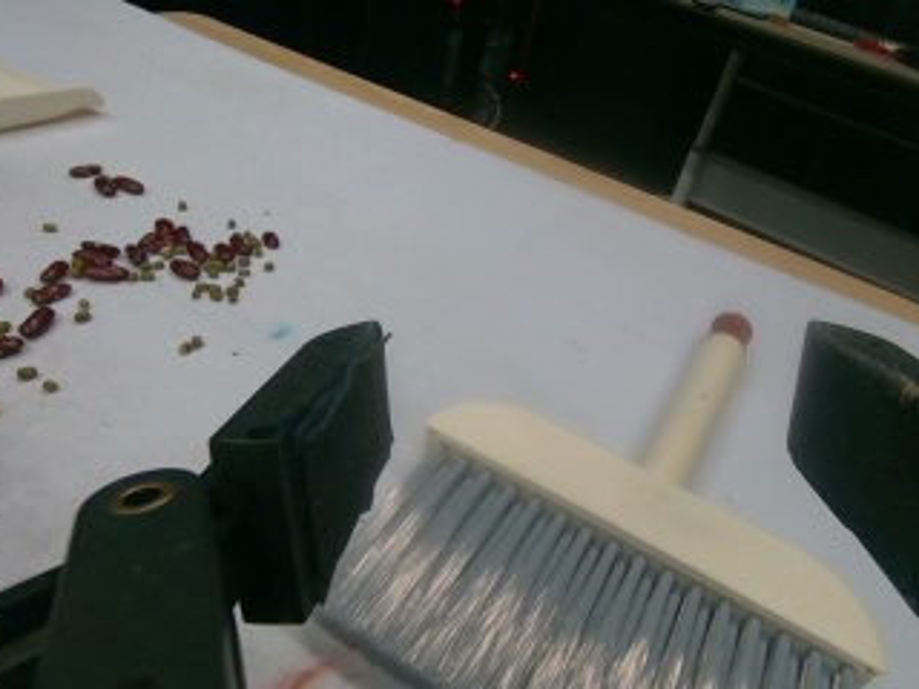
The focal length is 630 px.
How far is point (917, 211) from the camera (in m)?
1.494
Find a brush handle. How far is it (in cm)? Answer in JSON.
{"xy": [687, 423], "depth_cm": 27.9}
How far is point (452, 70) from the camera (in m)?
1.747
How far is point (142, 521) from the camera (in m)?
0.061
